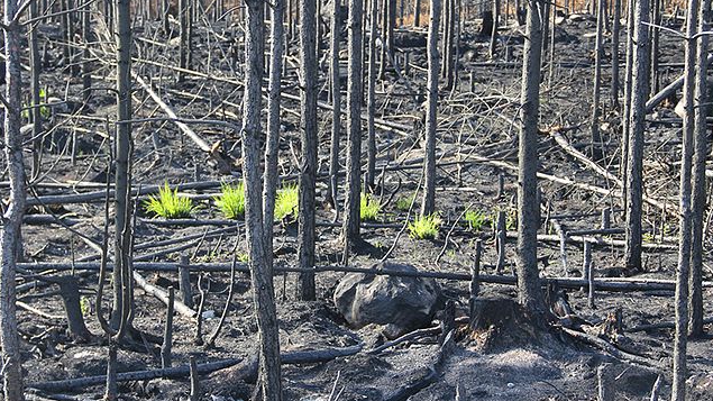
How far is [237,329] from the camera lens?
8.80 metres

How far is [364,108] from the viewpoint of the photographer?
1896cm

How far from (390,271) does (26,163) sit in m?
9.00

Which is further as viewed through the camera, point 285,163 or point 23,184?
point 285,163

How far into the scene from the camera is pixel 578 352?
25.0ft

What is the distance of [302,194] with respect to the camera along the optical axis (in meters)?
9.18

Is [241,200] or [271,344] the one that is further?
[241,200]

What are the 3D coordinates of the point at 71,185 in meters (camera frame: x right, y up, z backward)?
(-3.52, 0.18, -12.71)

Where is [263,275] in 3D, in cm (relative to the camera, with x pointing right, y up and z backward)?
(-49, -40, -541)

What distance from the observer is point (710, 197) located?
12.5 meters

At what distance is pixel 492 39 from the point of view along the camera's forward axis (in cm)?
2561

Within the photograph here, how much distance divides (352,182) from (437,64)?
241 cm

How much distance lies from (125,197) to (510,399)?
3139 mm

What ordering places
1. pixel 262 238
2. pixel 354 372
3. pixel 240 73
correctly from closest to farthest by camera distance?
pixel 262 238
pixel 354 372
pixel 240 73

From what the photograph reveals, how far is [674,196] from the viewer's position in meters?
12.6

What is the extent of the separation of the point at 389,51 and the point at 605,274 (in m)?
11.9

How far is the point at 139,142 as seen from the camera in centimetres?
1741

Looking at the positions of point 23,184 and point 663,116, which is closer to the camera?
point 23,184

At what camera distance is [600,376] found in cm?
542

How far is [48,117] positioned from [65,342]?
10.9 m

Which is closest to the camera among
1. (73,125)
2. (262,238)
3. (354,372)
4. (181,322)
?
(262,238)

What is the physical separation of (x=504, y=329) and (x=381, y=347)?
95cm

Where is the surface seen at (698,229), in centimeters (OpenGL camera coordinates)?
(248, -21, -745)
